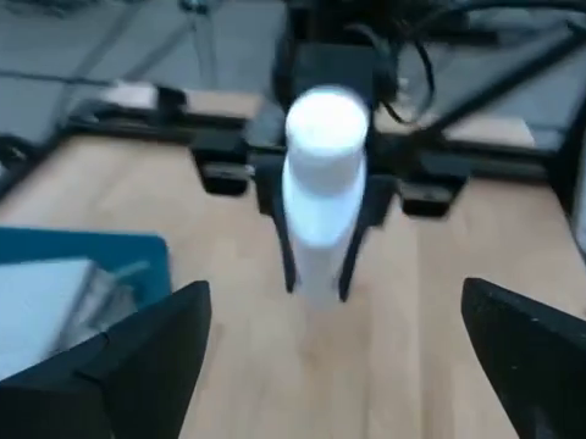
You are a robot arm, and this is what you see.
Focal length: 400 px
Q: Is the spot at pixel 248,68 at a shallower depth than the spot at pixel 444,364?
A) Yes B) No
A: B
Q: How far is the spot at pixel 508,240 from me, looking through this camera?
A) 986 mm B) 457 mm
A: B
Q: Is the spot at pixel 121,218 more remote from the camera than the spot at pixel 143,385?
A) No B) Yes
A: B
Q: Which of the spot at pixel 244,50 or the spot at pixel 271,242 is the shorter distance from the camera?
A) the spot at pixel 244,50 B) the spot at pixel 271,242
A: B
